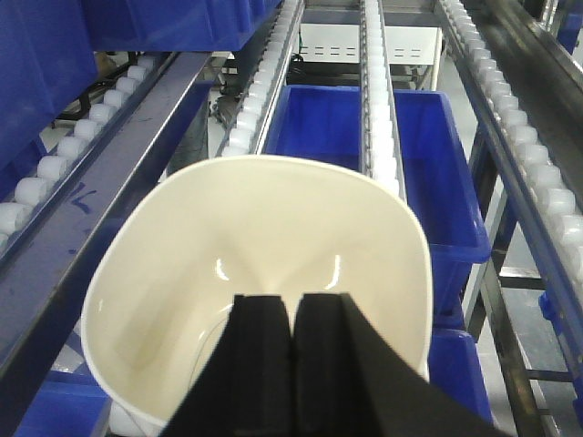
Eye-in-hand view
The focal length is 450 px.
How far off is pixel <78, 156> from whoever took this picture in mm? Digits only.
434
distance from camera to the white bin at <264, 272> in mm? Digits only.
290
Kindly provide the distance between pixel <38, 230> and the white bin at <264, 272>. Answer in mm. Digits only.
171
Given 600 mm, is pixel <38, 230> nearer the camera than that? (Y/N)
Y
